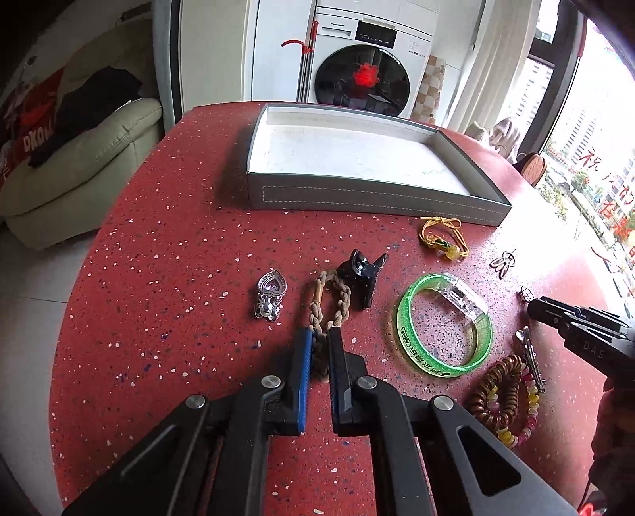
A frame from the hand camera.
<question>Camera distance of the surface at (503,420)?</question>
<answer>0.103 metres</answer>
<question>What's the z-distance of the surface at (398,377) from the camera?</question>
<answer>0.131 metres</answer>
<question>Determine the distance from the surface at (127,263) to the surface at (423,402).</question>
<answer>0.213 metres</answer>
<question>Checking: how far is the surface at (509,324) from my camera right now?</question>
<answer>0.163 metres</answer>
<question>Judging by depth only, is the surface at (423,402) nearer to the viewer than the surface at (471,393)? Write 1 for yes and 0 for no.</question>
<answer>1</answer>
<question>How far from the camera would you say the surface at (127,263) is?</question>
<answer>0.152 metres</answer>
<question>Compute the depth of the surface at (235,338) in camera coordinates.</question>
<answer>0.134 metres</answer>
